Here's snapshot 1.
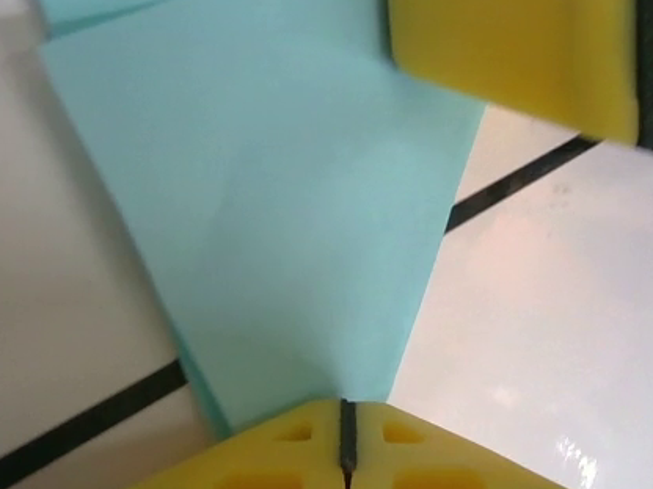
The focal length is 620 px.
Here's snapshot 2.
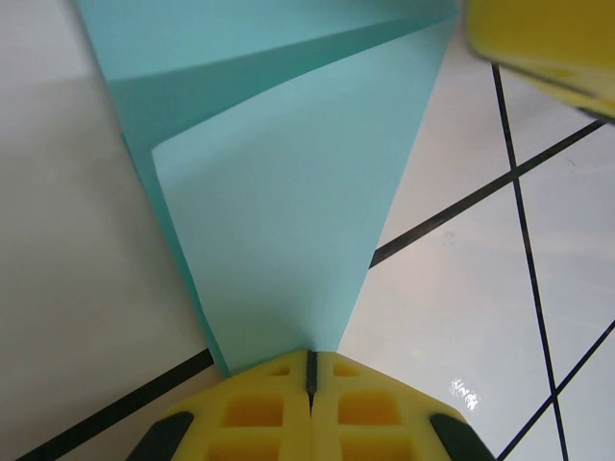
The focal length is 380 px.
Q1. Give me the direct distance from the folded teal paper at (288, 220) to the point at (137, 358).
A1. Approx. 0.043m.

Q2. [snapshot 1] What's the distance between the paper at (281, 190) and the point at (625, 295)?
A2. Approx. 0.087m.

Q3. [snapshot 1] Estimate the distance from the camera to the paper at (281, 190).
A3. Approx. 0.088m.

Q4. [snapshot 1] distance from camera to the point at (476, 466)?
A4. Approx. 0.072m.

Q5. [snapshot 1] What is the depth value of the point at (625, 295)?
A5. Approx. 0.134m.

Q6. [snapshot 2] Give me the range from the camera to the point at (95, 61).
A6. Approx. 0.069m.

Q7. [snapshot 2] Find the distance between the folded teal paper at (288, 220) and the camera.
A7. Approx. 0.090m.

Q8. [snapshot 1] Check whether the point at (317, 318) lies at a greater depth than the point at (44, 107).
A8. Yes.

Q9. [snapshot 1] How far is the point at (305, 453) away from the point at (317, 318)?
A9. Approx. 0.022m.

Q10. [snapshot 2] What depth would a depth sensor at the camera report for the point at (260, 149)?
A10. Approx. 0.086m.

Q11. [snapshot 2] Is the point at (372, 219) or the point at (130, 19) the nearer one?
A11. The point at (130, 19).

